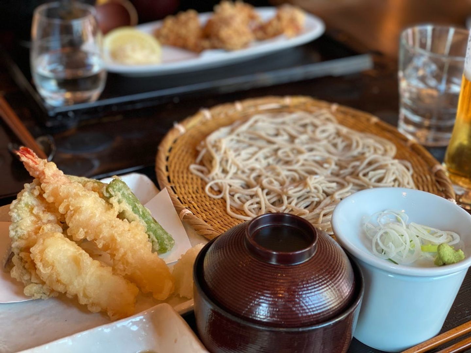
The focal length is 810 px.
the dark brown bowl lid at (279,272) width (mm): 90
the glass of water at (430,82) tip-to-tip length (mm): 108
the white small dish at (216,56) measured length (mm): 229
less depth (the dark brown bowl lid at (279,272) vs the white small dish at (216,56)): dark brown bowl lid
